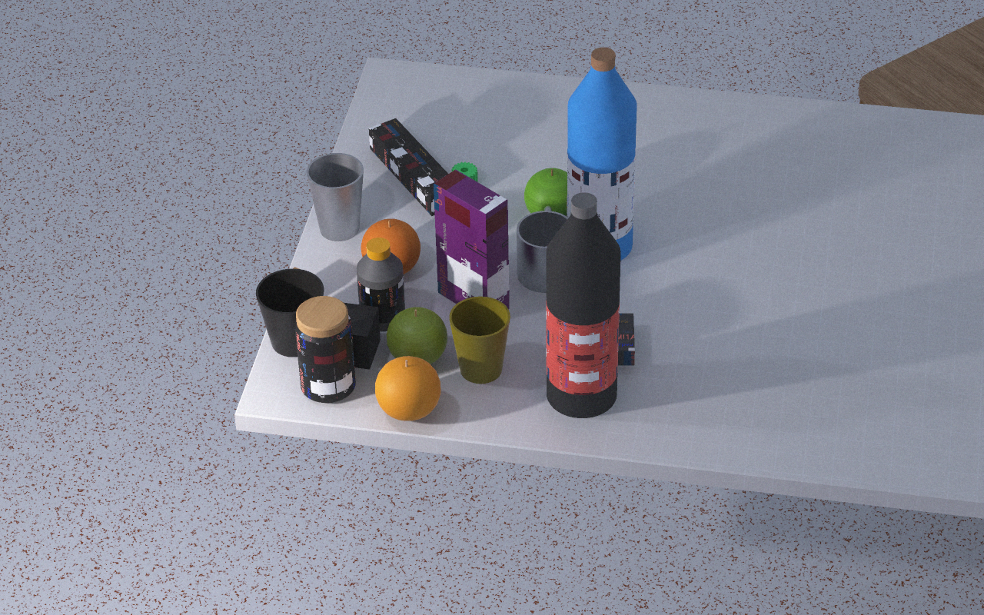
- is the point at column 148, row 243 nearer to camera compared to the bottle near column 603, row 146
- No
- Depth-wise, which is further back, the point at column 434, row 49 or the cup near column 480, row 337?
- The point at column 434, row 49
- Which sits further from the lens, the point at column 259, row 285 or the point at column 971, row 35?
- The point at column 971, row 35
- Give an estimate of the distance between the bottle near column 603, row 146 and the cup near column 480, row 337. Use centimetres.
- 30 centimetres
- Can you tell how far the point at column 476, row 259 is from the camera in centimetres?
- 296 centimetres
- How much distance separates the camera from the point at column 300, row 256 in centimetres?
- 312 centimetres
